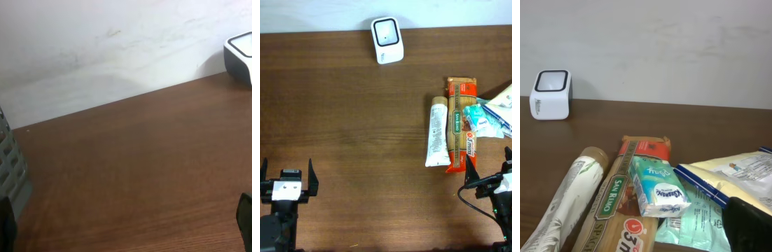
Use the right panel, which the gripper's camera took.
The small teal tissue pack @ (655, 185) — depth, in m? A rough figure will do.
Depth: 0.25 m.
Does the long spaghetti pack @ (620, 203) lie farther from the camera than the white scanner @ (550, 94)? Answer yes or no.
no
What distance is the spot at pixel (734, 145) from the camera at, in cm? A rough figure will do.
The spot at pixel (734, 145) sits about 47 cm away.
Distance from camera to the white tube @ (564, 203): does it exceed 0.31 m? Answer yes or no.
no
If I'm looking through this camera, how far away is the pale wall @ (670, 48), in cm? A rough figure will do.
It's roughly 56 cm from the lens.
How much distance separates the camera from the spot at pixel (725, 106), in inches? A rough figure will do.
About 25 in.
